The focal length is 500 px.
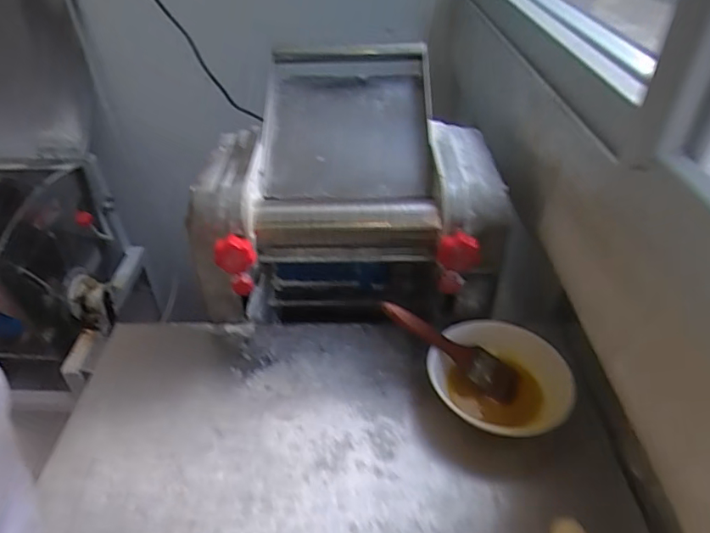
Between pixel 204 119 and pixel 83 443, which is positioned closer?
pixel 83 443

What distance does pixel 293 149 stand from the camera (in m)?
0.698

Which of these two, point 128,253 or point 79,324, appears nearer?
point 79,324

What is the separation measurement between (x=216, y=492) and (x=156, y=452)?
0.088 m

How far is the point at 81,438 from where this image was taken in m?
0.536

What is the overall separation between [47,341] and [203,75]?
55.9 centimetres

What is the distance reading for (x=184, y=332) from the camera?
2.127 ft

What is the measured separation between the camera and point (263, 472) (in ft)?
1.684

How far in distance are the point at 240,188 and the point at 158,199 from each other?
0.709 metres

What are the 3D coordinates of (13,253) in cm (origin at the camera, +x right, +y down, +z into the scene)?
(-64.1, -2.5, 90.6)

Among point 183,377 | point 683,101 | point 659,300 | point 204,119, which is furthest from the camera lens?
point 204,119

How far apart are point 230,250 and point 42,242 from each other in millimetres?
582

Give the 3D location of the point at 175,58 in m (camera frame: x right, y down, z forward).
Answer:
(-0.315, -0.363, 0.857)

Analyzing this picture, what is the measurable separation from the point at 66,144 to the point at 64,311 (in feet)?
1.108

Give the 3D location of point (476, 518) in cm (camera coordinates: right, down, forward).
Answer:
(11.4, 24.0, 48.4)

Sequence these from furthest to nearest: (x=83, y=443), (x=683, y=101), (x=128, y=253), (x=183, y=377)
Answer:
(x=128, y=253) > (x=183, y=377) > (x=83, y=443) > (x=683, y=101)

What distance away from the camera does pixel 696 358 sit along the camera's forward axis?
1.212 feet

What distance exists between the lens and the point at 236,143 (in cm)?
64.9

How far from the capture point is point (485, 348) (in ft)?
1.974

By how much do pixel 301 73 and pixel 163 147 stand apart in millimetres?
469

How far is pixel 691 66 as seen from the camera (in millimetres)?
339

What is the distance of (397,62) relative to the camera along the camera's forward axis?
754 millimetres

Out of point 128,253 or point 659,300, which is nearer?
point 659,300
